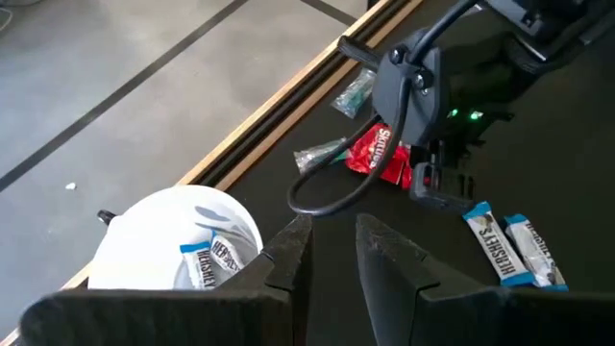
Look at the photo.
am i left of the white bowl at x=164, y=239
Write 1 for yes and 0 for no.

0

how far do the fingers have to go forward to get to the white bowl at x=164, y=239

189 millimeters

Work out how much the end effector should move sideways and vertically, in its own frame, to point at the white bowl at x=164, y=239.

left: 165 millimeters, then down: 121 millimeters

